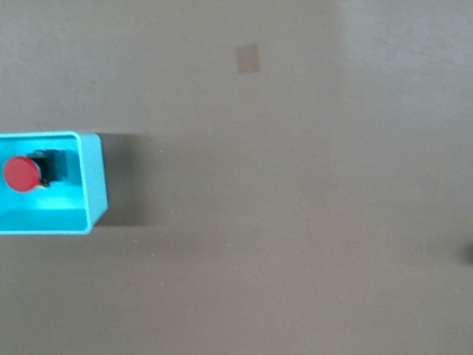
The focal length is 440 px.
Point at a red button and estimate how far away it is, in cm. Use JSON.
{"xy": [21, 172], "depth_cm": 44.7}
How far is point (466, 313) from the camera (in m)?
0.519
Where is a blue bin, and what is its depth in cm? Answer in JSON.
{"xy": [69, 206], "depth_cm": 53.5}
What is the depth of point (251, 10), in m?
0.457
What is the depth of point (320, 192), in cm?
49.9
